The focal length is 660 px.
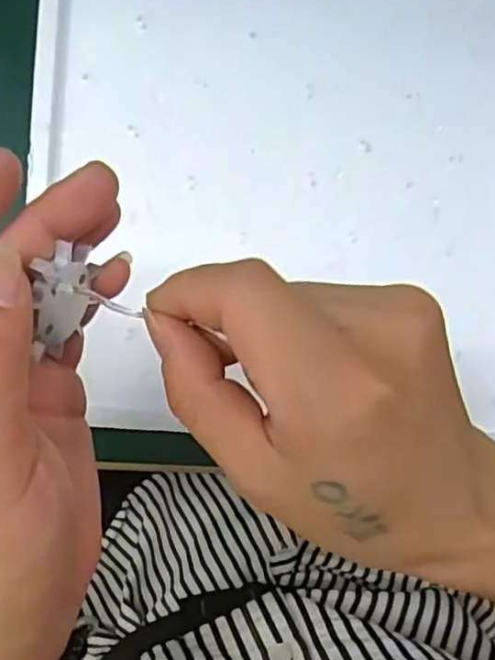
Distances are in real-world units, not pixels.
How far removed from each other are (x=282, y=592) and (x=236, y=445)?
20.3cm

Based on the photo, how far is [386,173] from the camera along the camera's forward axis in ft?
1.17

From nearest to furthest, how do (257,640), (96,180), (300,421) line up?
1. (300,421)
2. (96,180)
3. (257,640)

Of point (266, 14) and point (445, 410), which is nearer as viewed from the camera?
point (445, 410)

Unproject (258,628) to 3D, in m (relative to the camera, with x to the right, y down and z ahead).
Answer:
(0.006, 0.159, 0.342)

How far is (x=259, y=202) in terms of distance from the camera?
1.147ft

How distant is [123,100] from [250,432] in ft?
0.72

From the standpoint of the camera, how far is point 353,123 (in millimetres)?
355

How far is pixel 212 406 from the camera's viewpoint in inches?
7.73

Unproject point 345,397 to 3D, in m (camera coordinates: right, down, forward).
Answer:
(0.024, 0.017, 0.167)

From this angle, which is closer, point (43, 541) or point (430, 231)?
point (43, 541)

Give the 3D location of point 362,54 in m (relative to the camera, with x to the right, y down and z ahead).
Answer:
(0.058, -0.140, 0.356)

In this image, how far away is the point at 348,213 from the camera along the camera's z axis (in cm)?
35.3

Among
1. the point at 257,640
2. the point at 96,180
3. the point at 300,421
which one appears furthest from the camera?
the point at 257,640

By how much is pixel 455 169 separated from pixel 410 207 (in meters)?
0.03

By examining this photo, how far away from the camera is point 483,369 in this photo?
0.36 m

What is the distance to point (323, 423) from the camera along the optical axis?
0.557 feet

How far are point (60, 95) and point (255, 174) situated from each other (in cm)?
10.6

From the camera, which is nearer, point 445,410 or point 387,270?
point 445,410

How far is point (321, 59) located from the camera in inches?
13.98

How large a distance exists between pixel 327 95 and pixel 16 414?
24.8cm

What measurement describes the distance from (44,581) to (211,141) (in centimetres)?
24.0

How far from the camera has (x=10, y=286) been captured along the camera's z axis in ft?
0.62
